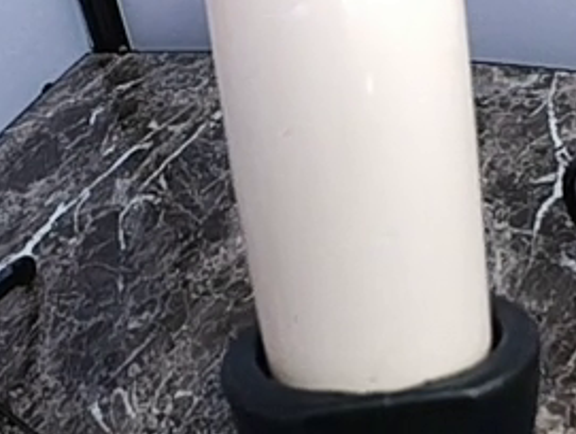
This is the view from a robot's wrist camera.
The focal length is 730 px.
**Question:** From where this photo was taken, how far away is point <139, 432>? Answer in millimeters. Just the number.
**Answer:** 357

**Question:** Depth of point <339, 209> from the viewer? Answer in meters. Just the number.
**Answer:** 0.079

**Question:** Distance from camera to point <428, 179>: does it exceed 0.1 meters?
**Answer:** no

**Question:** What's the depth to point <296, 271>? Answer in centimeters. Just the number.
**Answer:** 8.3

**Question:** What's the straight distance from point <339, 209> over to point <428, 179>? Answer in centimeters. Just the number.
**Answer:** 1.0

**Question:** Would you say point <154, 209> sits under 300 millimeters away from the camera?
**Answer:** no

